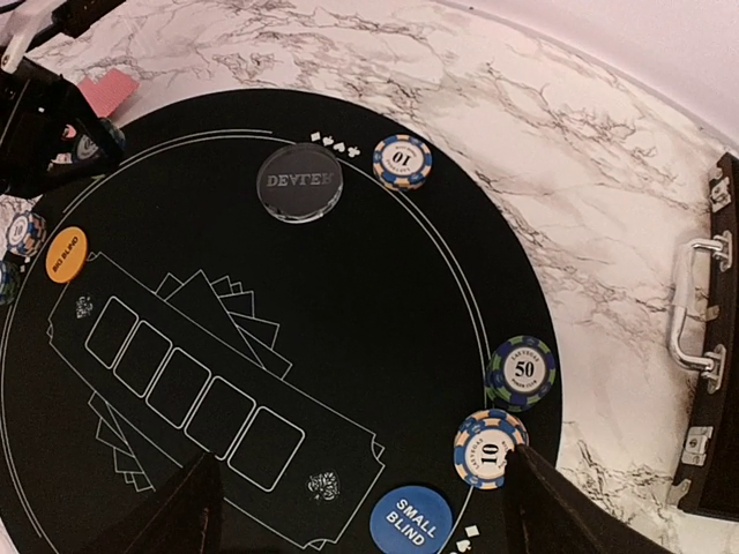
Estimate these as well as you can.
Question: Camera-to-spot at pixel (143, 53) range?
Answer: ~13.5 inches.

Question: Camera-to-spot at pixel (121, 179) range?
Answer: ~11.3 inches.

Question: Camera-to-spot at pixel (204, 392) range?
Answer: ~9.2 inches.

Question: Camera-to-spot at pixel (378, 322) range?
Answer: ~9.5 inches.

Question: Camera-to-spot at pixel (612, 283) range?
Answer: ~9.6 inches.

